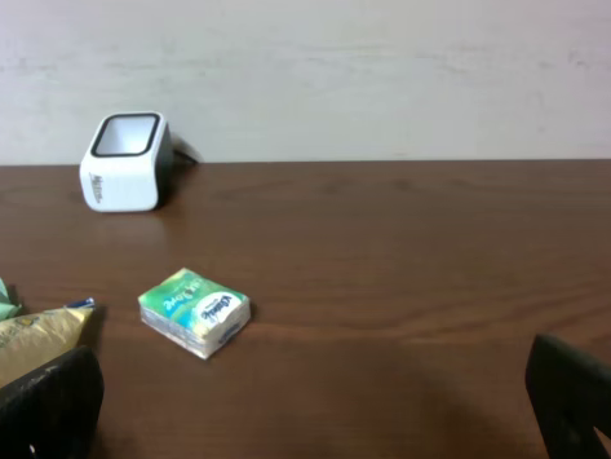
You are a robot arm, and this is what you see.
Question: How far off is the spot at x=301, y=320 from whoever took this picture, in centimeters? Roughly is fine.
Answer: 34 cm

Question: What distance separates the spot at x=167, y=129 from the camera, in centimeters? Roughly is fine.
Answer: 53 cm

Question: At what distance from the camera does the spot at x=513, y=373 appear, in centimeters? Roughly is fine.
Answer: 28 cm

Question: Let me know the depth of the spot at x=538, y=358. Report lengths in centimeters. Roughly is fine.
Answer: 9 cm

